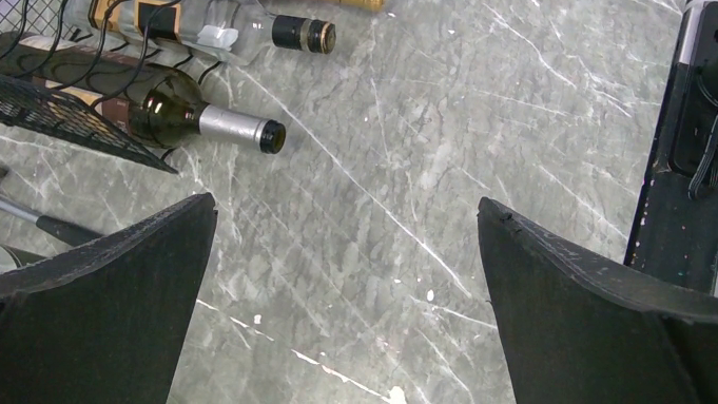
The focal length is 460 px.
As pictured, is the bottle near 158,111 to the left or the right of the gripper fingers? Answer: left
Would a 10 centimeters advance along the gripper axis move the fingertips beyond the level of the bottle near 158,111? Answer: No
